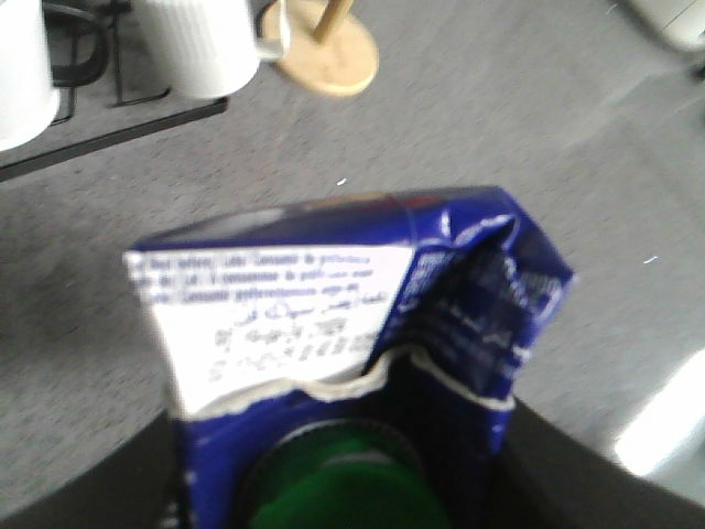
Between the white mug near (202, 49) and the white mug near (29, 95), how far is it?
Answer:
Straight line: 0.113 m.
